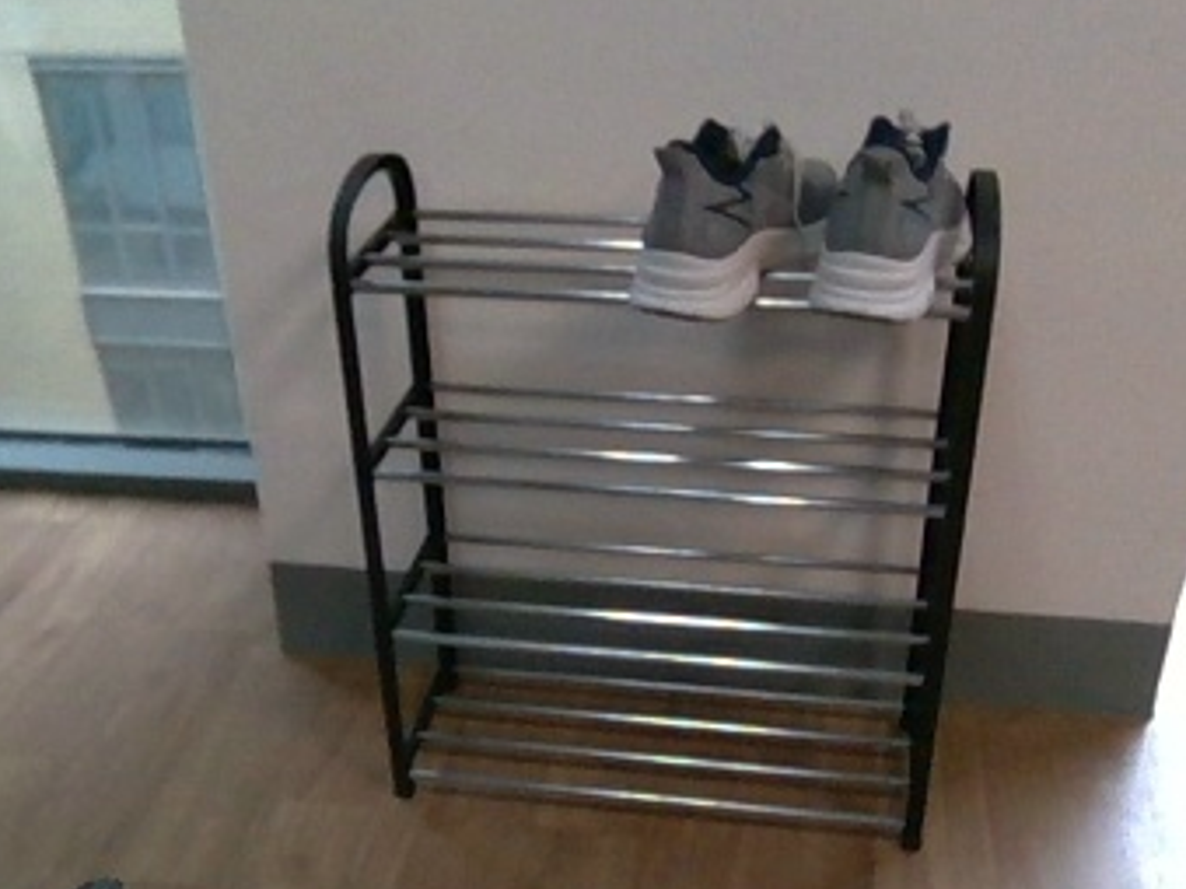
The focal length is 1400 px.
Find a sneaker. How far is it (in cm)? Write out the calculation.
Pixel: (743, 201)
Edges: (718, 315), (749, 146)
Size in pixels = √((749 − 718)² + (315 − 146)²) = 172 px
Real size ≈ 11.2 cm
Distance from the camera = focal length × real size ÷ size in pixels = 1400 × 11.2 ÷ 172 = 91.2 cm
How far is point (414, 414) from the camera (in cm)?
128.9
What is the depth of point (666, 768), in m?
1.272
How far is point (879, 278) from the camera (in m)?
0.916
